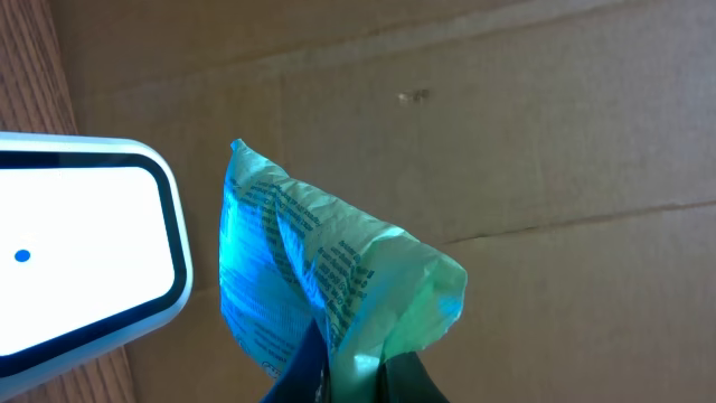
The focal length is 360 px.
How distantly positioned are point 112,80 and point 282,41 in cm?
12.0

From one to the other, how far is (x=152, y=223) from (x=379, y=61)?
0.537 ft

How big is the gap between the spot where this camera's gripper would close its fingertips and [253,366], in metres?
0.186

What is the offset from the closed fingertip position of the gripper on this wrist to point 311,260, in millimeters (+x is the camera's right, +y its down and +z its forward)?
(-10, -20, -7)

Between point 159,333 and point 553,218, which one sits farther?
point 159,333

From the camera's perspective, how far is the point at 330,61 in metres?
0.237

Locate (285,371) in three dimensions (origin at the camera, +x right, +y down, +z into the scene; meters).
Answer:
(-0.012, 0.030, 0.064)

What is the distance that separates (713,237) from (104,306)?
33.8 centimetres

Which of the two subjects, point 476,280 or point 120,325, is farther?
point 476,280

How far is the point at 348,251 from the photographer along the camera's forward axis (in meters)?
0.084

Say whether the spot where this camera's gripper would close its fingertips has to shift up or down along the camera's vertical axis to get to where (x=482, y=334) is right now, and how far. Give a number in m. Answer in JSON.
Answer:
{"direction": "down", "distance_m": 0.053}

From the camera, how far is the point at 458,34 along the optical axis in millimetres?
231

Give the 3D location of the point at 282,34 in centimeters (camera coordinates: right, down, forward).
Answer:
(-4.8, -10.9, 23.9)

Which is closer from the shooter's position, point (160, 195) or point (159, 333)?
point (160, 195)

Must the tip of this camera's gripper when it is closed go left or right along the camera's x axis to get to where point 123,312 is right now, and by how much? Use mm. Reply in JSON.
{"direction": "left", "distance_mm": 96}

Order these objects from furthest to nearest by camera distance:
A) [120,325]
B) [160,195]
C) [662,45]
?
[662,45]
[160,195]
[120,325]

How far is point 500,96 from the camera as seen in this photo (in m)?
0.231

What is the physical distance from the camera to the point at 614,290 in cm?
23.1

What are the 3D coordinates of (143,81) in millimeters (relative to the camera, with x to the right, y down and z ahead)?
(-144, -81, 245)

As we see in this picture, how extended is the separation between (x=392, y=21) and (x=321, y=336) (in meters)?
0.215

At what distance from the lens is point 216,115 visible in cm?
24.3

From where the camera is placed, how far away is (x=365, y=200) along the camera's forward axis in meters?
0.238

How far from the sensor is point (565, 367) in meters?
0.233

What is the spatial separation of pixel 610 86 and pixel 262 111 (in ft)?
0.735

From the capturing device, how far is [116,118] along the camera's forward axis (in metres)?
0.247

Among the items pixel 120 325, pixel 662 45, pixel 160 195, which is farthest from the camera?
pixel 662 45

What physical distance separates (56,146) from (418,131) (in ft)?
0.605
